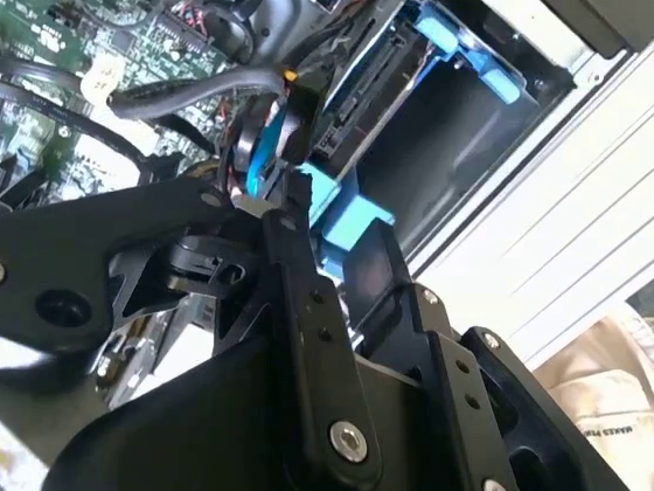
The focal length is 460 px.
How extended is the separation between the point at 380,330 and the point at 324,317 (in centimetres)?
3.8

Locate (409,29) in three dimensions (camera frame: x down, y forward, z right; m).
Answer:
(-0.079, 0.168, 0.030)

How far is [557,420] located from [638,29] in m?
0.133

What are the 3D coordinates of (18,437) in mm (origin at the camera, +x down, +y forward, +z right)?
(24, 56, -38)

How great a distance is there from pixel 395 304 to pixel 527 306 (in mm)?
371

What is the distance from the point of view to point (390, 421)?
81 mm

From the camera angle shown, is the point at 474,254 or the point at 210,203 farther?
the point at 474,254

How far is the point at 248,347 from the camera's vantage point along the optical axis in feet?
0.264

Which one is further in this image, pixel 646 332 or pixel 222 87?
pixel 646 332

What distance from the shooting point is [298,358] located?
73 millimetres

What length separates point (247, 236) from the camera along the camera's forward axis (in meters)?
0.109

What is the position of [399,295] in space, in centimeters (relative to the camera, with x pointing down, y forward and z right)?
(1.3, 11.9, 1.9)

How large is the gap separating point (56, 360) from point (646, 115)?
0.411m

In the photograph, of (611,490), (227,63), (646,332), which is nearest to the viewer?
(611,490)

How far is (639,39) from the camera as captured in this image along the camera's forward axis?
0.503 ft

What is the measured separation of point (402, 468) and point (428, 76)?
27.5 centimetres

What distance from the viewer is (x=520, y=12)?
0.492 feet

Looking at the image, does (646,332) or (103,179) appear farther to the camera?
(646,332)

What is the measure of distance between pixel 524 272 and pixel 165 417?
41.2cm

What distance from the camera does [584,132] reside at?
350 millimetres

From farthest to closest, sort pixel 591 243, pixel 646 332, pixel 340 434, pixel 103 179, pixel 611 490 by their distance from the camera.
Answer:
pixel 646 332
pixel 591 243
pixel 103 179
pixel 611 490
pixel 340 434

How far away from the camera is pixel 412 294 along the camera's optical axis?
0.115 meters

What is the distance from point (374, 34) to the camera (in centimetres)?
17.1
